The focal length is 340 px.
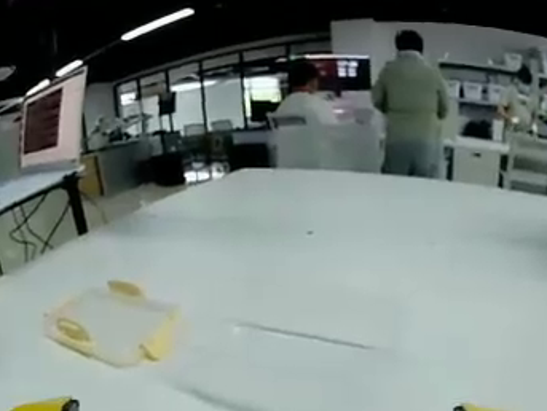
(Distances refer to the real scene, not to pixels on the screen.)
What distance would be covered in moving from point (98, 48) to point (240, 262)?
5.945 metres

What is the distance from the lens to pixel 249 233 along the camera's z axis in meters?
0.621

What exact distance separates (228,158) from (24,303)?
487.7 cm

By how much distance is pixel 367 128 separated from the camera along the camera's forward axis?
149.2 cm

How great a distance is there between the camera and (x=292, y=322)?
34.7cm

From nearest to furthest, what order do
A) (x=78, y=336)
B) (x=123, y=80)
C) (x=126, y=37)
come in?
(x=78, y=336) < (x=126, y=37) < (x=123, y=80)

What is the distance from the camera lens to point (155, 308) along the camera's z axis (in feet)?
1.242

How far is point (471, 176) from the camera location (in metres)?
2.671

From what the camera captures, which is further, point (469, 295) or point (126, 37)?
point (126, 37)

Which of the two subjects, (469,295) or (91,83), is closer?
(469,295)

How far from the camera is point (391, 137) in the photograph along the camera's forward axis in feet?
6.750

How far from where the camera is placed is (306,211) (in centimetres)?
73.7

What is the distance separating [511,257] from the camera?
45.8cm

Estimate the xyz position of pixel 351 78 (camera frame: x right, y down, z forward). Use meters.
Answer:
(0.829, -1.375, 3.384)

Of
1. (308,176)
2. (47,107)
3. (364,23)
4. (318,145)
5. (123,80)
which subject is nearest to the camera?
(47,107)

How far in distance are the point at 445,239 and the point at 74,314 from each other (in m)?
0.595

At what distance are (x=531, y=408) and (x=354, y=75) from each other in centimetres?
360.8

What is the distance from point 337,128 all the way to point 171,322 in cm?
136.0

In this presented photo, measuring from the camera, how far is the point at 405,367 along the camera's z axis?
0.864 feet

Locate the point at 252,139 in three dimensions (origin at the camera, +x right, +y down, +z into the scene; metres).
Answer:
(-0.299, -0.990, 4.964)

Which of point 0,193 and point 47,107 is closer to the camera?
point 0,193

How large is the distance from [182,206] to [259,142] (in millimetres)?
4131

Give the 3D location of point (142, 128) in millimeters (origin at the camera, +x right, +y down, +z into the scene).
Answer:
(-2280, -1437, 5599)
